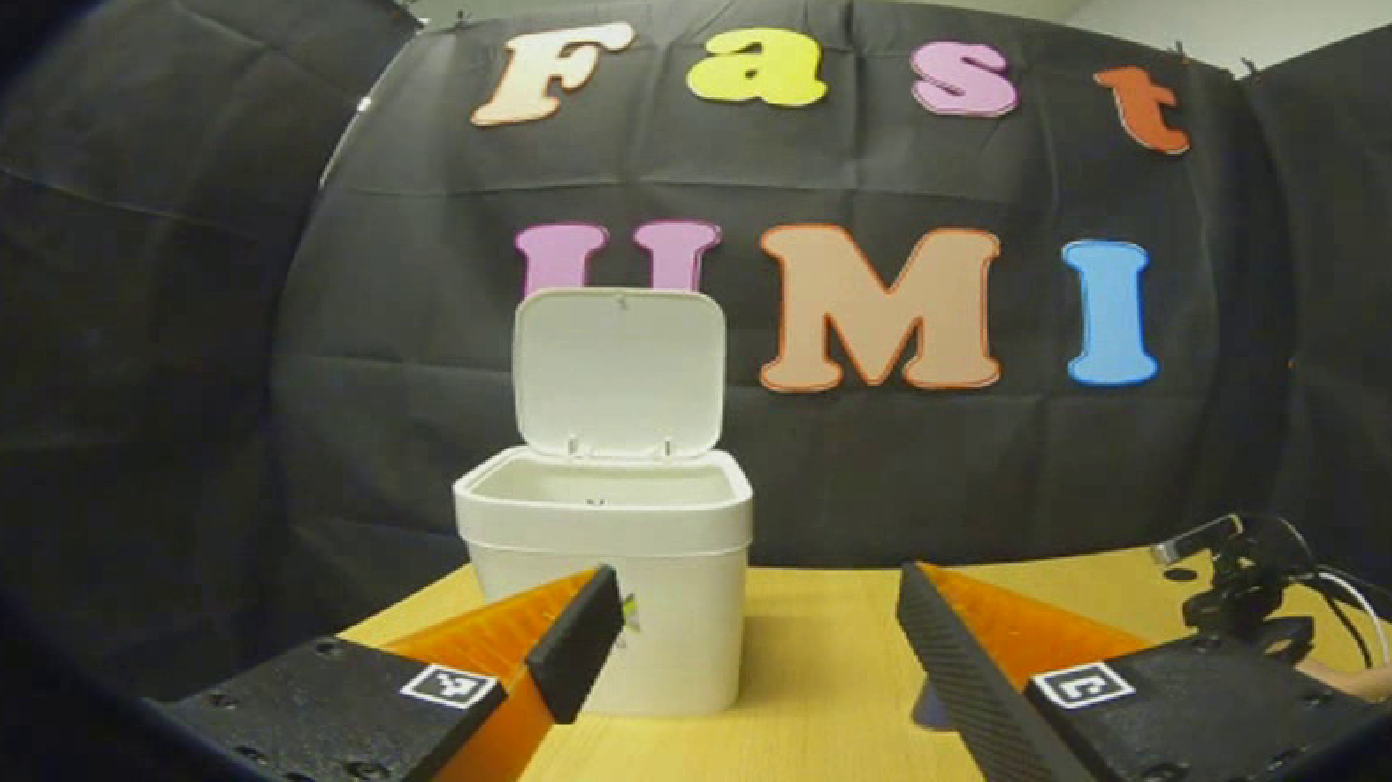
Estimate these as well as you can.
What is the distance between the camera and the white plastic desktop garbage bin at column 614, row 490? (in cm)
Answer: approximately 51.1 centimetres
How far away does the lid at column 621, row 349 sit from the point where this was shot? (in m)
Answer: approximately 0.507 metres
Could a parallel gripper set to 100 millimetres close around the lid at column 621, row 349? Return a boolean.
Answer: false
